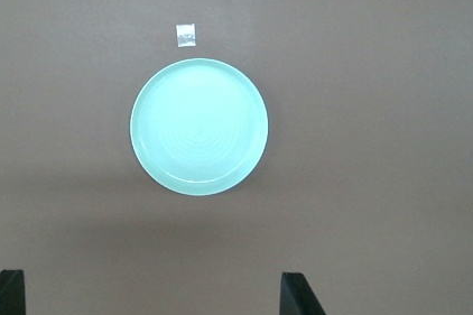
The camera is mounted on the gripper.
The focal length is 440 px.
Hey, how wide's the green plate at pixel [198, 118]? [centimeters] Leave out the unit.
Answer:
18.6
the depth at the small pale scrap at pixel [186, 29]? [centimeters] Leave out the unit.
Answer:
58.6
